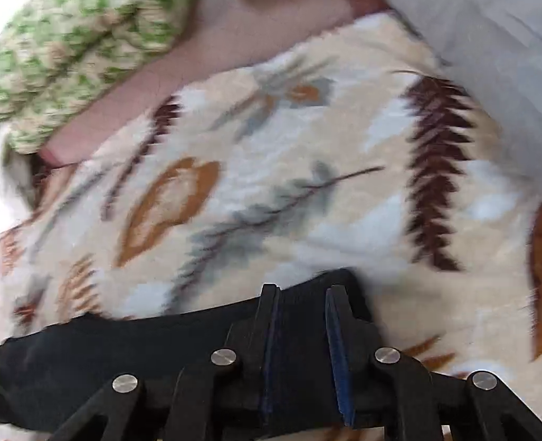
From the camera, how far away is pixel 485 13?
0.161 metres

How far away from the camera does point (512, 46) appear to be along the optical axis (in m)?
0.145

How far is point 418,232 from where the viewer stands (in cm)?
21.7

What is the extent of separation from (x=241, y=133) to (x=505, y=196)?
11.15 inches

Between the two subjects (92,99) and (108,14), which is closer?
(108,14)

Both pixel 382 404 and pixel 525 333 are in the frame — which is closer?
pixel 382 404

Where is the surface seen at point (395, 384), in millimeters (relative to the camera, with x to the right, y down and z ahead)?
(28, 38, 64)

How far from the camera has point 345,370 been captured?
76 millimetres

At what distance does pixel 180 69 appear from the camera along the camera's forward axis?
0.455 metres

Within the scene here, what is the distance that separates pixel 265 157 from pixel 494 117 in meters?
0.219

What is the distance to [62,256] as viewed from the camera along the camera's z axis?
1.398 ft

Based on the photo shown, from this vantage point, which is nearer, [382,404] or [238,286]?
[382,404]

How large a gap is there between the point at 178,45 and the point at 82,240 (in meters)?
0.319

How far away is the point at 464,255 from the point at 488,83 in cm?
13.2

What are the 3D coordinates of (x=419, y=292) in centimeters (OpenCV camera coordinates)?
(9.7, 4.8, 19.5)

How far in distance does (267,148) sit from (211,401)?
292 mm

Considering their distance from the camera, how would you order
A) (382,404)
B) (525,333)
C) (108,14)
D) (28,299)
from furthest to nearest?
(28,299) → (108,14) → (525,333) → (382,404)

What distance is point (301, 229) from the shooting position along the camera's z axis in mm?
262

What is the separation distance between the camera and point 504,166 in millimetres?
205

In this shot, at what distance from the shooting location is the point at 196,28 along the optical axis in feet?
1.343

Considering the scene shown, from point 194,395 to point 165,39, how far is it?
415 mm

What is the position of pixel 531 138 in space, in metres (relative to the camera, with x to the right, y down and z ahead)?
(0.165, -0.052, 0.154)

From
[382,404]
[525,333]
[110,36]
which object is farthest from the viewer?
[110,36]
